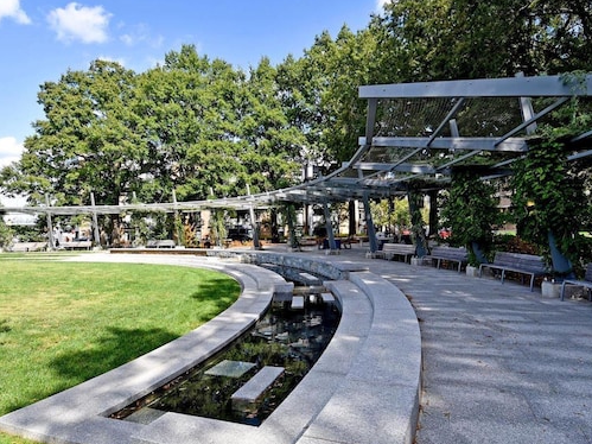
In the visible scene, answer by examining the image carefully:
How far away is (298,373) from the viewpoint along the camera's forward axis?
180 inches

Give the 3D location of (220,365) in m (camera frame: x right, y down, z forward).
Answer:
(-0.99, 1.84, 4.68)

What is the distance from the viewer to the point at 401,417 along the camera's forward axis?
2425 mm

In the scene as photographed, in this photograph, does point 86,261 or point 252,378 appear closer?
point 252,378

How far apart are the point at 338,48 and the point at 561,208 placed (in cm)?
2079

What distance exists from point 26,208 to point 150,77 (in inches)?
568

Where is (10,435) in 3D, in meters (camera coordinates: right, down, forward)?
(-2.35, 1.74, 2.92)

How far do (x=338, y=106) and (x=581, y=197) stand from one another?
17199 mm

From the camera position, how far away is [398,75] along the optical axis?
1338 cm

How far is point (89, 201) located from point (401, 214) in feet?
89.8

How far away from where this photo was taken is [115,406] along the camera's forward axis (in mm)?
3281

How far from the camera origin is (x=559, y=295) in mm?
7259

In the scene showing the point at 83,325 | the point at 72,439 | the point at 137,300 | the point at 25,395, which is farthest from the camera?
the point at 137,300

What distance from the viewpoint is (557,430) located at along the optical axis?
107 inches

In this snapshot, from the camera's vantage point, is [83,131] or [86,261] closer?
[86,261]

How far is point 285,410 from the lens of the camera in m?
2.87

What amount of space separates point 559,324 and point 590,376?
200 centimetres

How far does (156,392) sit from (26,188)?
34368 millimetres

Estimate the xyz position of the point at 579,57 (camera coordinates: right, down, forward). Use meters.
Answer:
(8.90, -5.18, 11.66)

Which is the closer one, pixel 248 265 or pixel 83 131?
pixel 248 265

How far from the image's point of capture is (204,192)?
30644mm

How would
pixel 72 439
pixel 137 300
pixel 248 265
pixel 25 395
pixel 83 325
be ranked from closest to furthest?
1. pixel 72 439
2. pixel 25 395
3. pixel 83 325
4. pixel 137 300
5. pixel 248 265

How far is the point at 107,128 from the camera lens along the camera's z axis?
2872 cm
